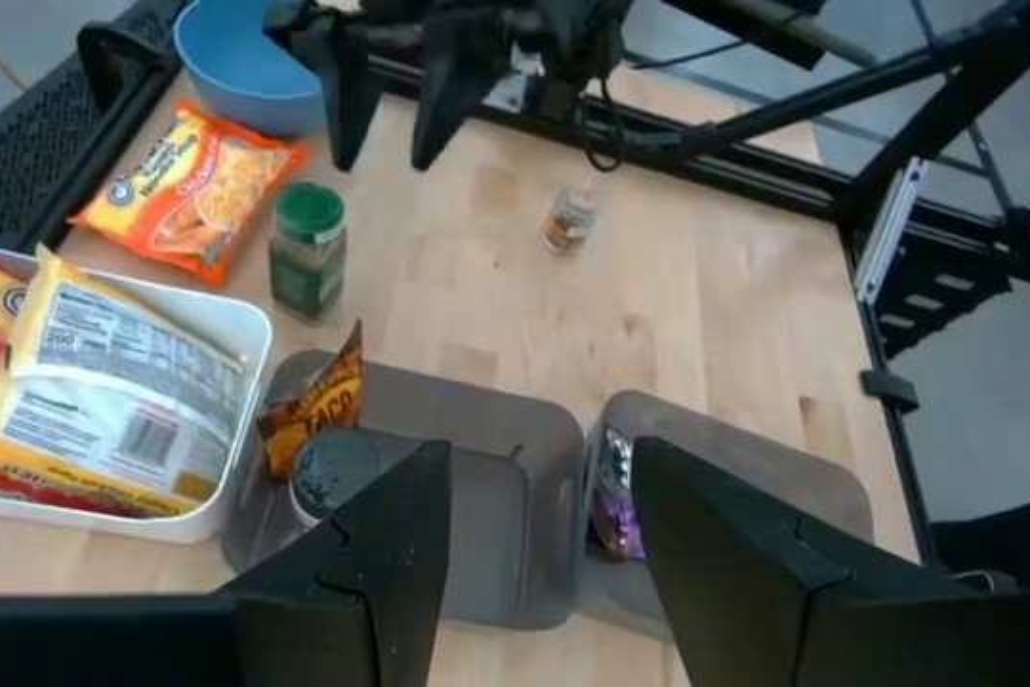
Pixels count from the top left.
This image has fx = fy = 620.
<question>Of right or left, which half of the picture lacks the orange snack packet at pixel [178, 176]?</question>
<answer>right</answer>
<question>Which way should the orange snack packet at pixel [178, 176] slide to get closer to the centre of the photo, right or left?</question>
<answer>right</answer>
<question>If a hand at the photo's centre retreats from the green-lidded jar at pixel [308, 249], does it go right or left?</question>
<answer>right</answer>
